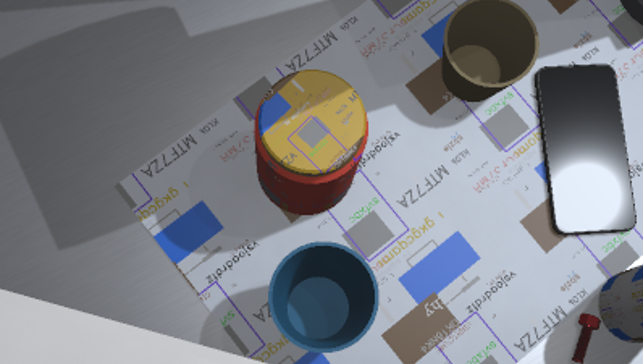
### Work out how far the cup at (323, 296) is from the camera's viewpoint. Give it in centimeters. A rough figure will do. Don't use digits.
eighty-one centimetres

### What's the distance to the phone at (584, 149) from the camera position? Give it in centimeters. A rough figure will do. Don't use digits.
eighty-five centimetres

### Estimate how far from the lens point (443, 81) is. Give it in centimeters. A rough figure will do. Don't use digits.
eighty-six centimetres

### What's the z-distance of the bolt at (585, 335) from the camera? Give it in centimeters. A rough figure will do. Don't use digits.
eighty-one centimetres

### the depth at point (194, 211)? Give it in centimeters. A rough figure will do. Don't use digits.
eighty-three centimetres

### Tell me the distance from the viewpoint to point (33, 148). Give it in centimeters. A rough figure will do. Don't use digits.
eighty-three centimetres

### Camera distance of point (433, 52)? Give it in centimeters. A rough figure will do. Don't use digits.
eighty-seven centimetres

